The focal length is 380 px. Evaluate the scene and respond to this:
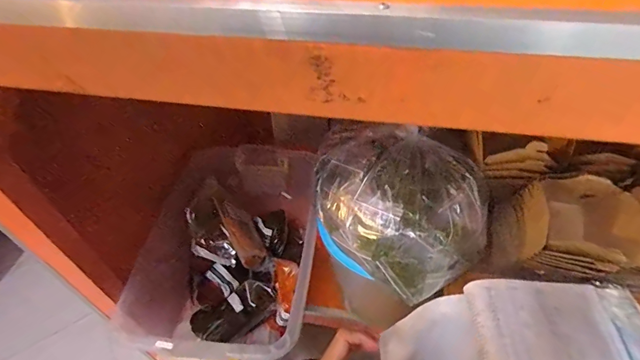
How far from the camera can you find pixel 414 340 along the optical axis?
0.532 m

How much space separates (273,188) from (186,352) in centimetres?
40.3

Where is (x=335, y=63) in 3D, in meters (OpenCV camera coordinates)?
(0.008, -0.063, 0.205)

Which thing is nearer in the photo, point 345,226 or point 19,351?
point 345,226

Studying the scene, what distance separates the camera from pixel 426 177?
513mm

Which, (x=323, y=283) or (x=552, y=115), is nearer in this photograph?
(x=552, y=115)

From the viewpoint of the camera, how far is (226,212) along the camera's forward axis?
0.792 meters

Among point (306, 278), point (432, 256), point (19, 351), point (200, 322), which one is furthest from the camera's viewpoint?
point (19, 351)

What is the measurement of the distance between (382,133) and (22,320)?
1.094 meters

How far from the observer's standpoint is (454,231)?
48.8 cm

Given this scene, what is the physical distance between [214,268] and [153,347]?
23.2 centimetres

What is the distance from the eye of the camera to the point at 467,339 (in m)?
0.461

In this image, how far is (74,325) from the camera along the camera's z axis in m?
1.013

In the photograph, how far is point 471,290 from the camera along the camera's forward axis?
492mm

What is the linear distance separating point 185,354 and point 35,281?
30.34 inches

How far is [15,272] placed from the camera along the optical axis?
110.7 centimetres

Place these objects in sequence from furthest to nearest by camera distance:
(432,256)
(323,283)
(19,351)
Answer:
1. (19,351)
2. (323,283)
3. (432,256)

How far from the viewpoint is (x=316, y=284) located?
84.3 centimetres

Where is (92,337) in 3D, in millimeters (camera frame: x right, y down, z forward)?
(-601, 416, 1005)

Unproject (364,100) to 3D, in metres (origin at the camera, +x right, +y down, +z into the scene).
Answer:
(0.026, -0.045, 0.215)

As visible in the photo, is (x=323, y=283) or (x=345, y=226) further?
(x=323, y=283)

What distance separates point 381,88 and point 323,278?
2.204 feet

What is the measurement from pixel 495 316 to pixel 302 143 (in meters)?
0.528
